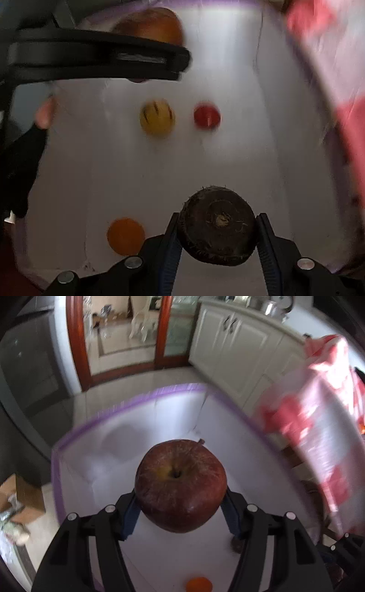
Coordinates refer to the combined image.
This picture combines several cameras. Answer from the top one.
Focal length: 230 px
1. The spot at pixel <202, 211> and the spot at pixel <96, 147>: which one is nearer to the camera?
the spot at pixel <202, 211>
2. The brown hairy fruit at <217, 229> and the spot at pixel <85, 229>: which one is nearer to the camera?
the brown hairy fruit at <217, 229>
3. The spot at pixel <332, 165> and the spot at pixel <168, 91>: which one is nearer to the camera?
the spot at pixel <332, 165>
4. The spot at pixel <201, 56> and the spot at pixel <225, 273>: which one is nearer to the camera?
the spot at pixel <225, 273>
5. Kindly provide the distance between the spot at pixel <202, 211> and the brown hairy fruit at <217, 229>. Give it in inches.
about 0.4 inches
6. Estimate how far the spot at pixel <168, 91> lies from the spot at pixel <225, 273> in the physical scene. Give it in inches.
about 9.9 inches
